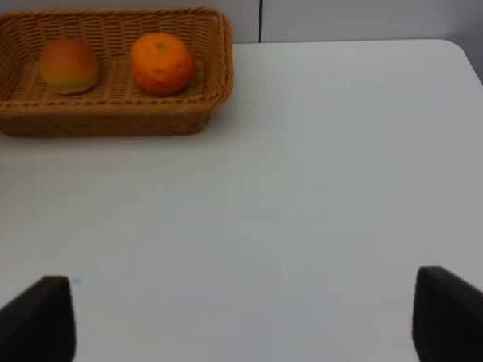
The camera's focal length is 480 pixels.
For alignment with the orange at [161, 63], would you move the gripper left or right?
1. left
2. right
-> 1. left
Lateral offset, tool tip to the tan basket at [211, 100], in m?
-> Left 0.018 metres.
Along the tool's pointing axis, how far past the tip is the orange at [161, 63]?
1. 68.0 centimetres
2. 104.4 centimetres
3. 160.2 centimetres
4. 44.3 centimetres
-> 4. 44.3 centimetres
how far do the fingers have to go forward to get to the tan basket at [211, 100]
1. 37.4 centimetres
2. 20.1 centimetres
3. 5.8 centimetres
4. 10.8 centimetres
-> 1. 37.4 centimetres
